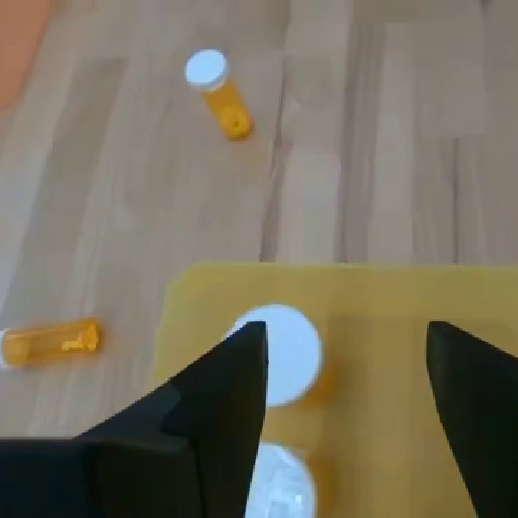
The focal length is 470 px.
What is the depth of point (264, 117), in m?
0.333
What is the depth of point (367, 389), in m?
0.255
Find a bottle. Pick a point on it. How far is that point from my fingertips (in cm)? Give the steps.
Where the fingertips would meet: at (350, 345), depth: about 11.0 cm
Bottle: at (206, 66), depth: about 27.9 cm
Ahead = object depth - fingertip depth = 27.9 - 11.0 = 16.9 cm
Right of the fingertips: about -7.1 cm
Down from the fingertips: about -13.7 cm
Total distance = sqrt(ahead^2 + right^2 + down^2) = sqrt(16.9^2 + (-7.1)^2 + (-13.7)^2) = 22.9 cm
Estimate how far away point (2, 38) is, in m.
0.426
